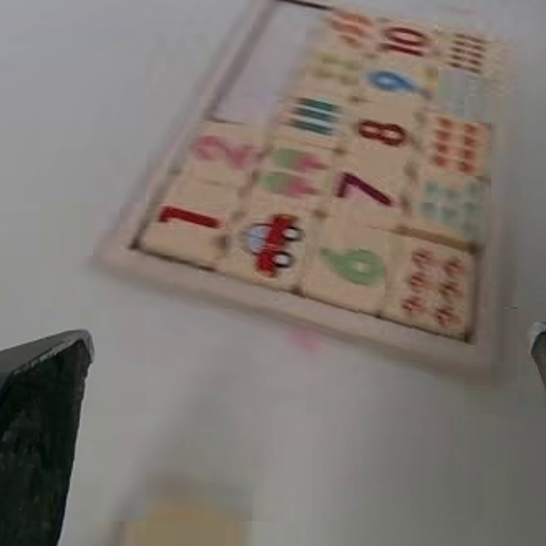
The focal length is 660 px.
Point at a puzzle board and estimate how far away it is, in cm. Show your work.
Pixel: (321, 191)
Edges: (184, 118), (500, 210)
Span in pixels = sqrt((500 - 184)**2 + (210 - 118)**2) = 329 px
Physical span ~ 12.6 cm
Distance from the camera = focal length * physical span / span in pixels = 660 * 12.6 / 329 = 25.3 cm
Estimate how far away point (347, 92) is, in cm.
27.5
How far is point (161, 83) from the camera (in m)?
0.276
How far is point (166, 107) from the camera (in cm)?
26.6
